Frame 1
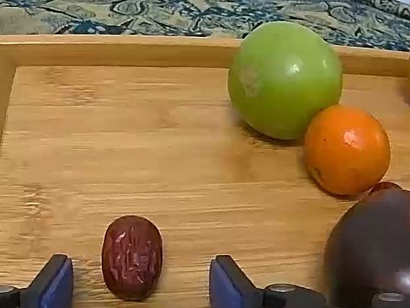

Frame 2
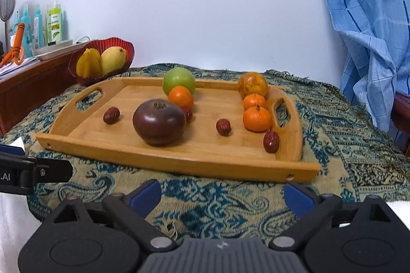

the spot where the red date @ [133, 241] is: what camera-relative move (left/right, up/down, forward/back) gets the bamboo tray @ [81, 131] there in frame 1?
right 0.028 m; down 0.040 m; back 0.079 m
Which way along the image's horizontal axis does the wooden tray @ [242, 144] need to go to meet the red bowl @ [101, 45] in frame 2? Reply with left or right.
left
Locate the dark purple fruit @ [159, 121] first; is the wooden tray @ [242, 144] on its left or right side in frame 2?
right
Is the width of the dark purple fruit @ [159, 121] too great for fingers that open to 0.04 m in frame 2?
yes
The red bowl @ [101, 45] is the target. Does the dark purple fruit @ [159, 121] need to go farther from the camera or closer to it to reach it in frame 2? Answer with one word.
farther
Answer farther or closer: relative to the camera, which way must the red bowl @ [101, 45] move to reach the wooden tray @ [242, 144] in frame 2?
closer
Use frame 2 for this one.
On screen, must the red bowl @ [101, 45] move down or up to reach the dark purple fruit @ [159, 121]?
down
